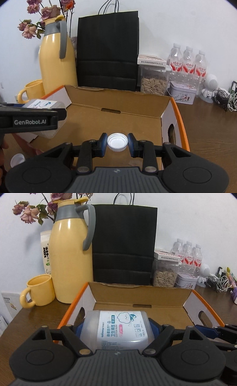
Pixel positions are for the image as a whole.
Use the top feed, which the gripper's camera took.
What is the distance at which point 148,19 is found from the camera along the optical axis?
1.368 feet

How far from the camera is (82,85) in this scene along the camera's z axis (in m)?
0.494

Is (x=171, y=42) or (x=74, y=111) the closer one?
(x=74, y=111)

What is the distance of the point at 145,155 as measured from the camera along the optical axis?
0.226 ft

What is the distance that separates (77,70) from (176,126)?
436 mm

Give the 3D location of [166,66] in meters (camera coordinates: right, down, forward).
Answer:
(0.171, -0.109, 0.373)

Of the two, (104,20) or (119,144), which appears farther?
(104,20)

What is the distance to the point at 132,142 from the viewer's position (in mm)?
101

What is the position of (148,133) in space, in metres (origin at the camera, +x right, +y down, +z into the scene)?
(0.070, 0.086, 0.253)

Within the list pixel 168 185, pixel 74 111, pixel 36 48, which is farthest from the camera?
pixel 36 48

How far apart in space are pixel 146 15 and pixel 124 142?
1.710 feet

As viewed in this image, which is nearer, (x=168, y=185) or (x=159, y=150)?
(x=168, y=185)

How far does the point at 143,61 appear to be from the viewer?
35.6cm

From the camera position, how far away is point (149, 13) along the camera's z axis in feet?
1.321

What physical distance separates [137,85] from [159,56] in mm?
174

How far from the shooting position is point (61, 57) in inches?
12.46

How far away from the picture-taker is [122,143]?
0.116 metres

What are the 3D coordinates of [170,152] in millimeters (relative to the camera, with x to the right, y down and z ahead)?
(38, 39, 69)

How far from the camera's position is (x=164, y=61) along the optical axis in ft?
1.130

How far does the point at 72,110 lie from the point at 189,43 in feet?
1.820

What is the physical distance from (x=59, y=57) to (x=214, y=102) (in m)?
0.681

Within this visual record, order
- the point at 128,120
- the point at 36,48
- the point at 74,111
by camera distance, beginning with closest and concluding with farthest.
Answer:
the point at 128,120
the point at 74,111
the point at 36,48

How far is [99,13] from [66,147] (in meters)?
0.579
